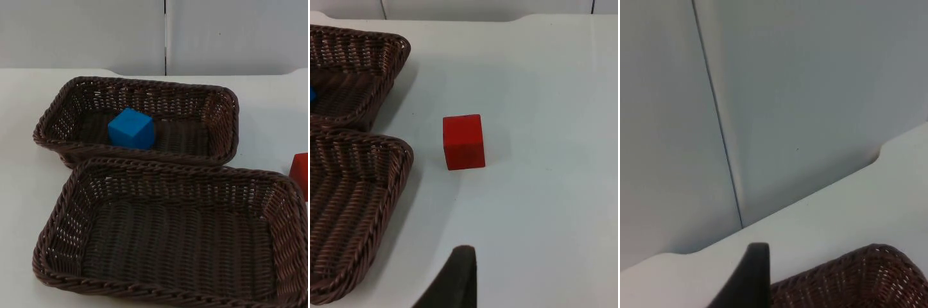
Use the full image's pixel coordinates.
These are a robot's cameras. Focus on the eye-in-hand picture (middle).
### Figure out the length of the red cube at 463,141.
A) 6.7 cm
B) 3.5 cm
A

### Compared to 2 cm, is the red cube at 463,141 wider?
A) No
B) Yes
B

